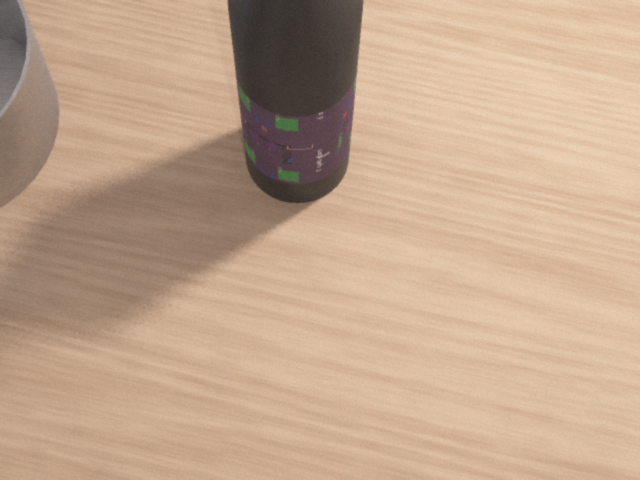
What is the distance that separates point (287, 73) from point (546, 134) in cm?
31.3

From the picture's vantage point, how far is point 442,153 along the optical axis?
2.976 feet

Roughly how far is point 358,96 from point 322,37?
0.262 metres

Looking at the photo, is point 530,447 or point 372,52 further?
point 372,52

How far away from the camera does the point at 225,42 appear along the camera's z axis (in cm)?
94.3

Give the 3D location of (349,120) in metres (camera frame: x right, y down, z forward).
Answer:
(0.022, -0.090, 0.805)

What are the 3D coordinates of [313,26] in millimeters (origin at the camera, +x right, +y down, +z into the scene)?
(-4, -132, 658)

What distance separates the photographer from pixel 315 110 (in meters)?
0.740

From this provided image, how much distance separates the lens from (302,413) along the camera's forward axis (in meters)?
0.825

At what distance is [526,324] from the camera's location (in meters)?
0.854

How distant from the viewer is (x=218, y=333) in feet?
2.780

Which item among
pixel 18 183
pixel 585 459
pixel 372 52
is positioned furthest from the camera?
pixel 372 52

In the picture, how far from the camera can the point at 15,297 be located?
33.69 inches

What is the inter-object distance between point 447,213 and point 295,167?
0.145m

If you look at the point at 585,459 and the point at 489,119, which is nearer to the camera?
the point at 585,459

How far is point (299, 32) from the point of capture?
0.659 m

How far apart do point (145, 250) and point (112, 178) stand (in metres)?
0.072

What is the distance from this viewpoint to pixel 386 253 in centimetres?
87.4

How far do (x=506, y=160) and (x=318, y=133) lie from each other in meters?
0.207

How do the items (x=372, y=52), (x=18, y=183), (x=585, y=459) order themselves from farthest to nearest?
(x=372, y=52)
(x=18, y=183)
(x=585, y=459)

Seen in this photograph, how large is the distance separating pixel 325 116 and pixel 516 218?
219 mm

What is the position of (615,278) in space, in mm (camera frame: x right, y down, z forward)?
(241, 31, 869)
